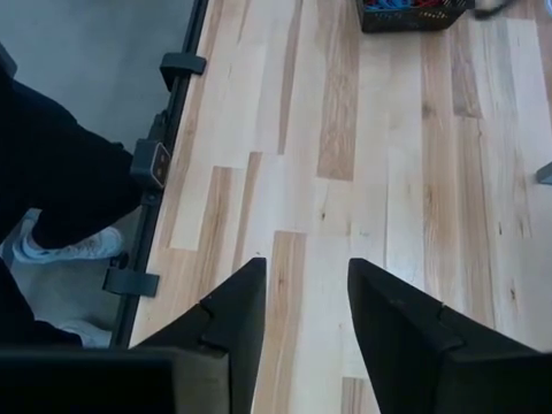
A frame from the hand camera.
1. Between the spot at pixel (190, 140) and the spot at pixel (326, 188), what's the distance? Report lengths in centimeters. Round it.
Approx. 19 centimetres
2. From the camera, how far is the spot at pixel (284, 297)? Report lengths in centimeters. Round it.
Approx. 42 centimetres
3. Which one is deeper in the image, the spot at pixel (514, 251) or the spot at pixel (416, 363)?
The spot at pixel (514, 251)
4. Quick one: the spot at pixel (190, 140) nearer the lens than the spot at pixel (61, 270)? Reply YES or NO.
YES
5. Are the camera and the spot at pixel (289, 150) separated by more than 100 centimetres? Reply YES or NO.
NO
6. What is the Euclidean distance between the spot at pixel (284, 297) and the spot at pixel (61, 270)? Report lengths in centimeters. Round it.
Approx. 104 centimetres
